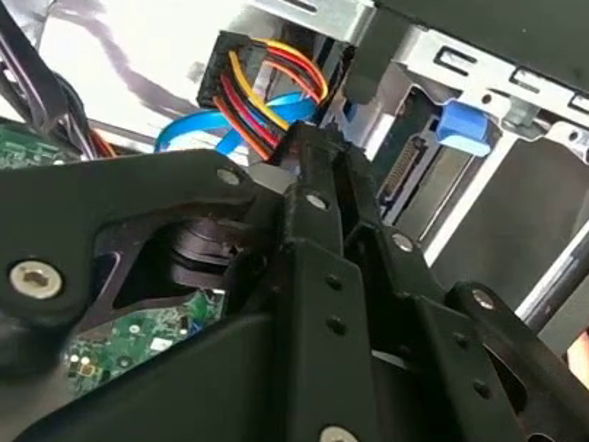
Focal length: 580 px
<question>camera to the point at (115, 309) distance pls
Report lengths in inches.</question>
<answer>3.9 in</answer>
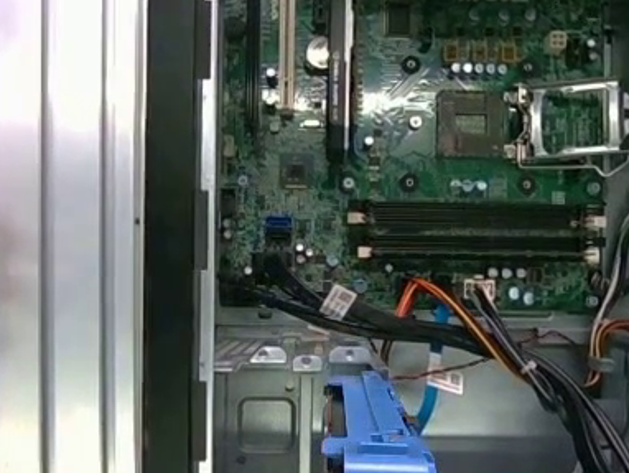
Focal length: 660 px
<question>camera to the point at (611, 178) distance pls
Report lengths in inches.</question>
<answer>16.8 in</answer>
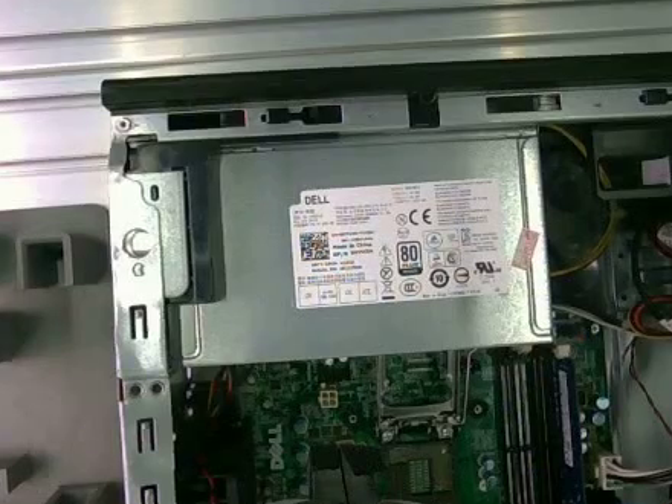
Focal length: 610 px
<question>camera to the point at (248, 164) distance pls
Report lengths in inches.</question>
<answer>8.6 in</answer>
